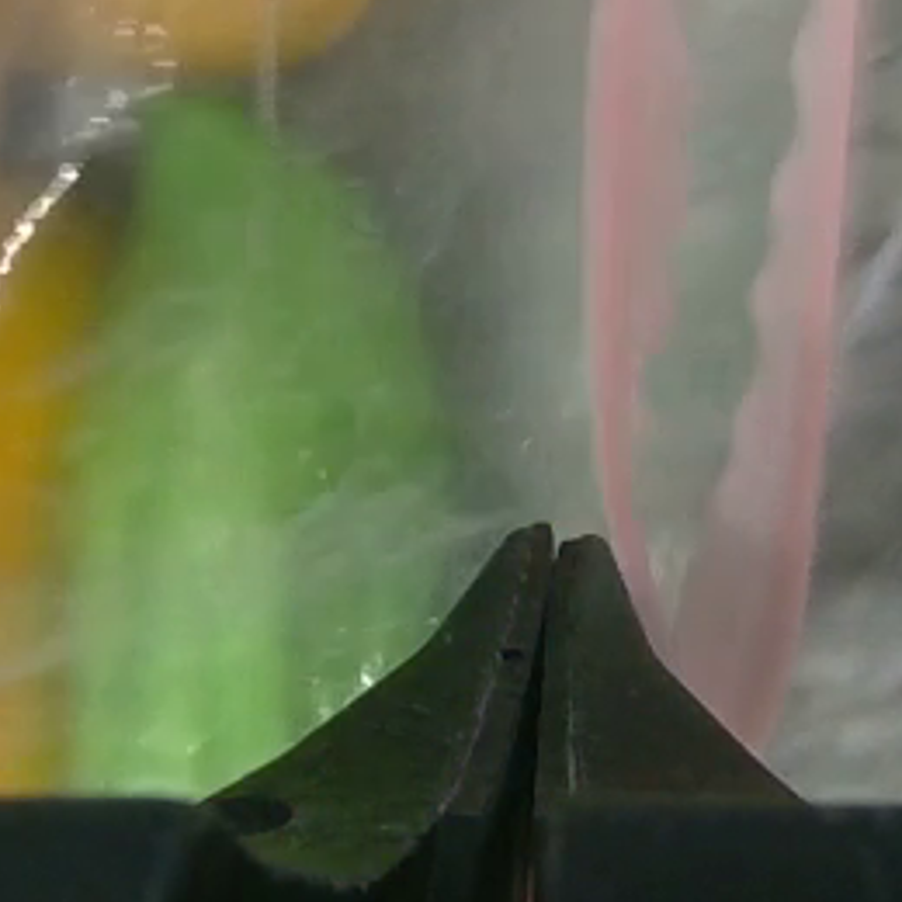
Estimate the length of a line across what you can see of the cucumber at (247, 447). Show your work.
Physical span ≈ 4.8 cm
Edges: (74, 447), (449, 447)
Span in pixels = 449 - 74 = 375 px
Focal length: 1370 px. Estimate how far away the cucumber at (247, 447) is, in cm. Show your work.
Depth = focal length × physical span / span in pixels = 1370 × 4.8 / 375 = 17.5 cm
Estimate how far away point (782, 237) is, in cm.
16.9
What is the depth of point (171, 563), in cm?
17.1
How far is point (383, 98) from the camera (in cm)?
17.4
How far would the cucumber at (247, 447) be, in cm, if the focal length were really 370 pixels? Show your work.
Depth = focal length × physical span / span in pixels = 370 × 4.8 / 375 = 4.7 cm
